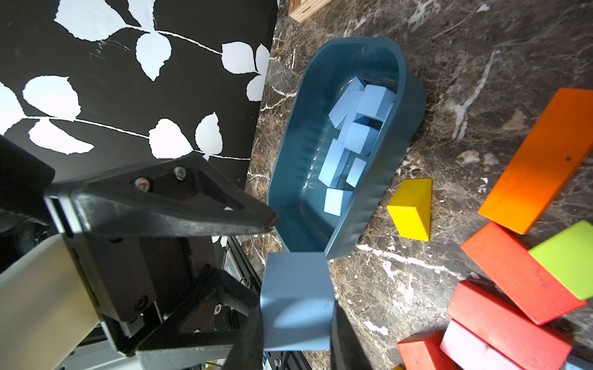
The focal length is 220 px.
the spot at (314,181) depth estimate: 356 millimetres.
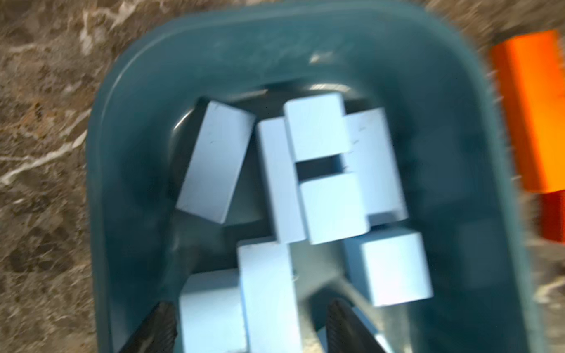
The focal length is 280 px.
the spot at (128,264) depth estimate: 116 millimetres.
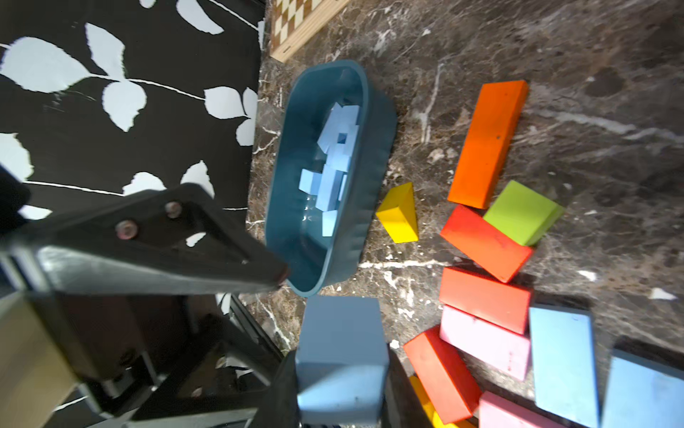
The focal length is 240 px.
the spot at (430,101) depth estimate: 240 millimetres.
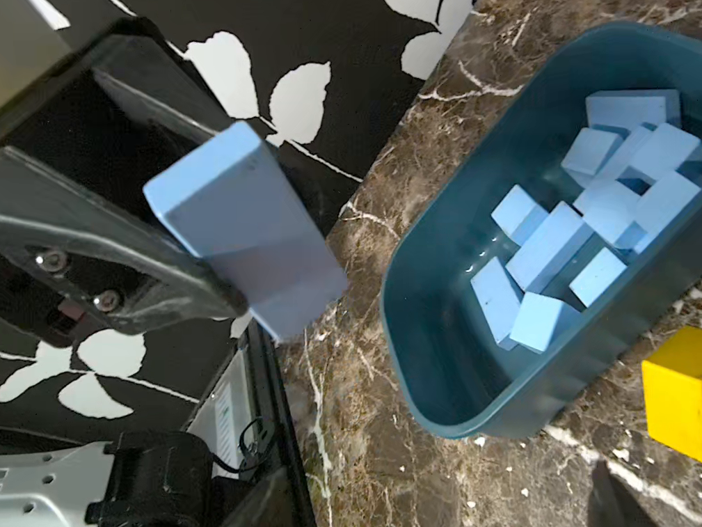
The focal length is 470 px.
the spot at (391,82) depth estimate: 635 millimetres.
